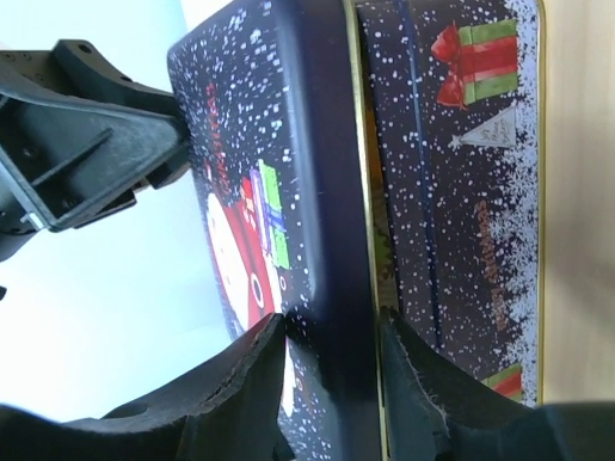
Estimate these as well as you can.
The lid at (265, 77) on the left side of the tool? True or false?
True.
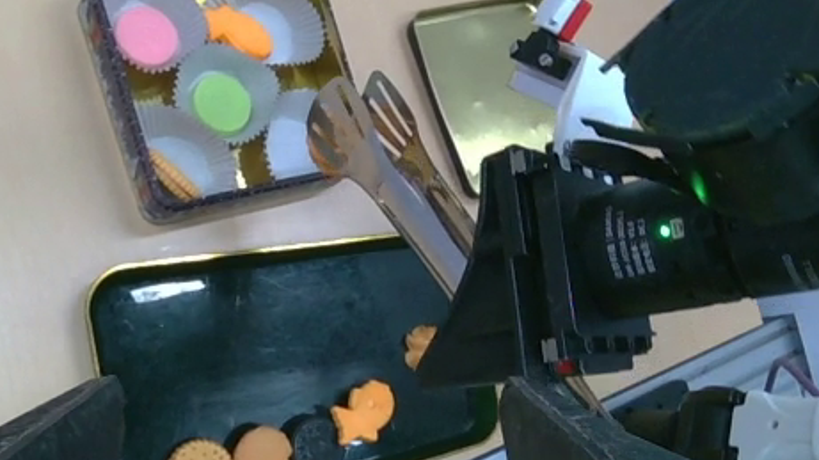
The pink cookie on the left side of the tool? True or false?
True.
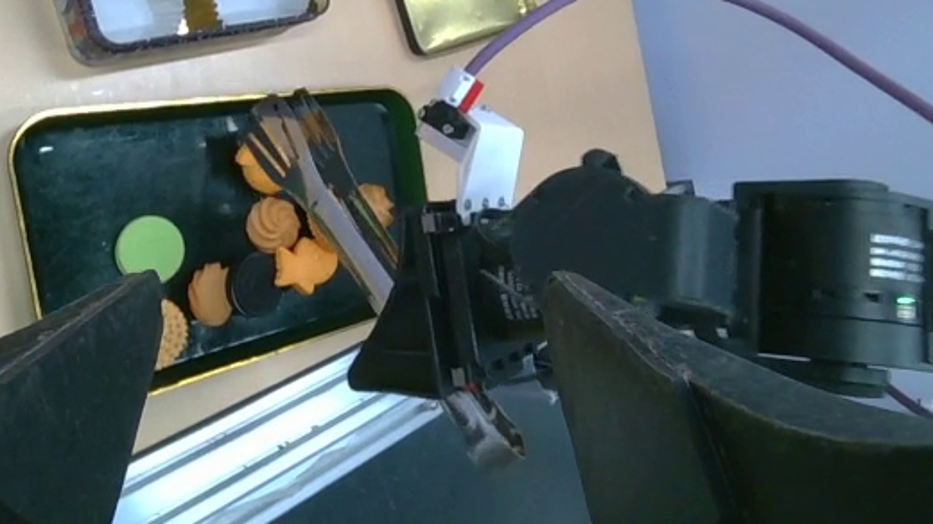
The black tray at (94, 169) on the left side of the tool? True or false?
True.
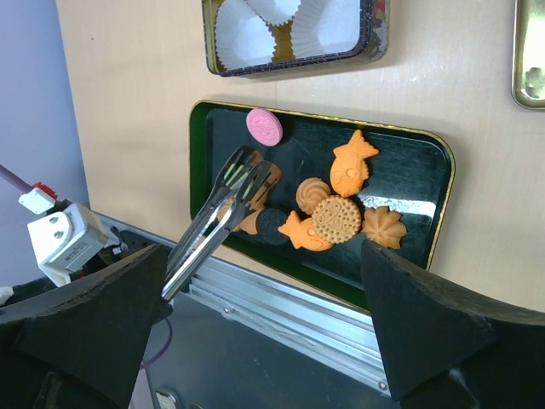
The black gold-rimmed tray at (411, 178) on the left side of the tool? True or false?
False.
